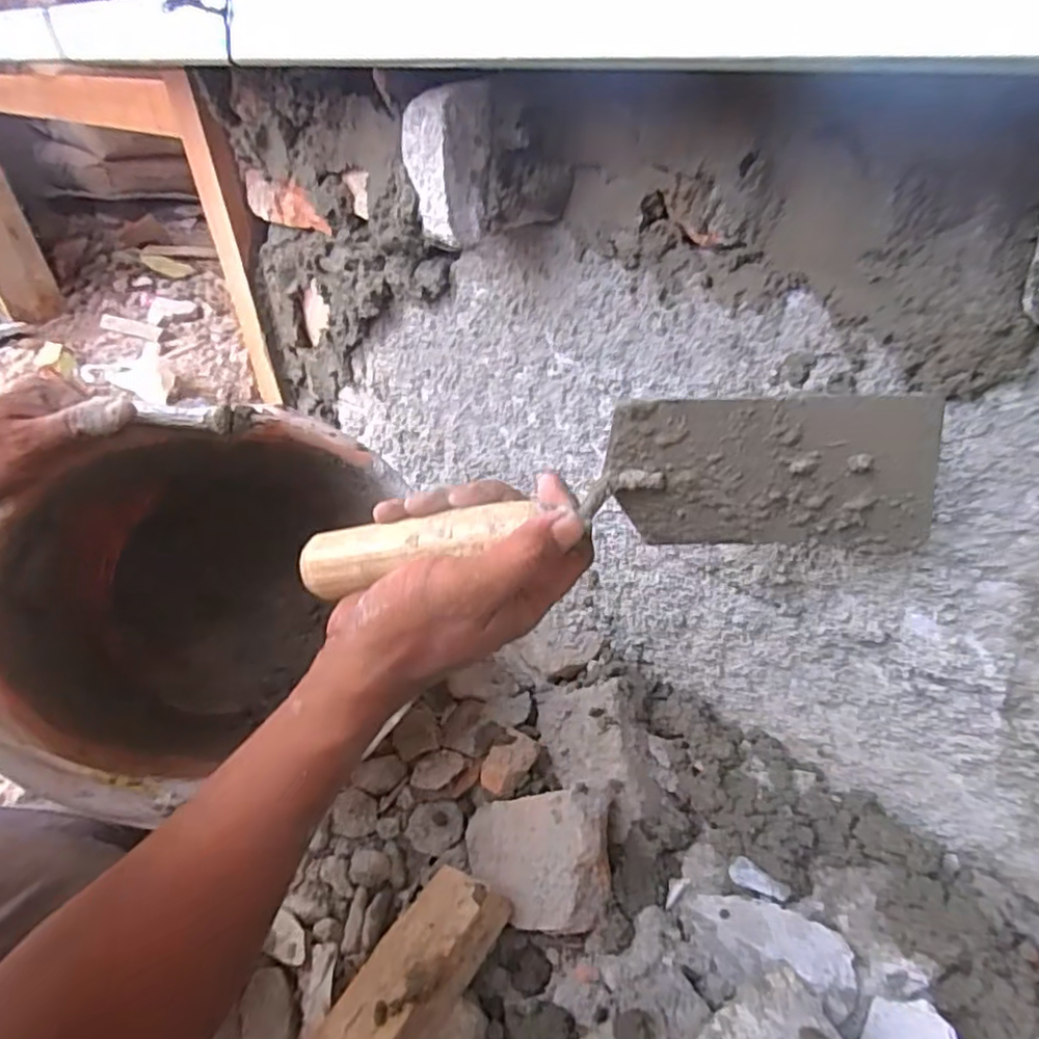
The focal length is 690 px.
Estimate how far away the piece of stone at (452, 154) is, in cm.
37.0
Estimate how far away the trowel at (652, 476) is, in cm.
32.8
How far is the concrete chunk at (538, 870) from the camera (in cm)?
47.7
